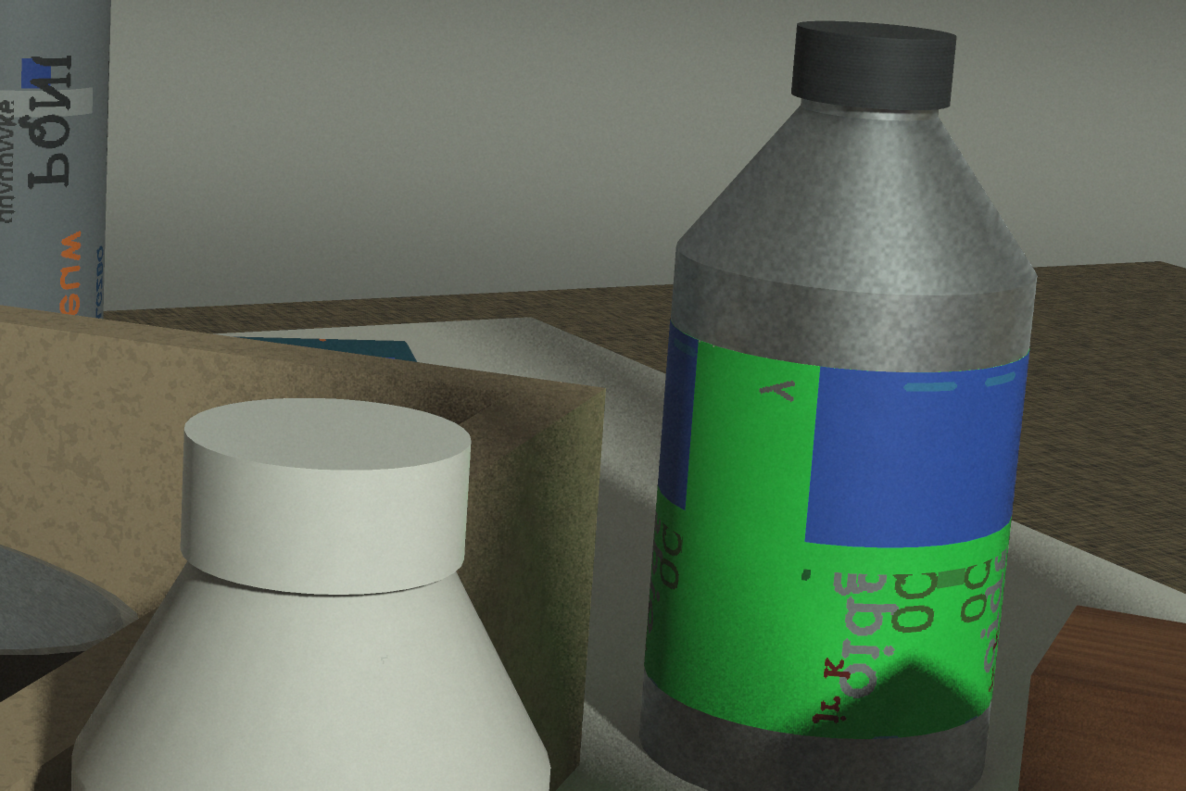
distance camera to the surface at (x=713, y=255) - 49 cm
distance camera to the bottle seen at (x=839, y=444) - 48 cm
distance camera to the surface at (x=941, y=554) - 49 cm
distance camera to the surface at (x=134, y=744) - 27 cm
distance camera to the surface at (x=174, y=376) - 50 cm
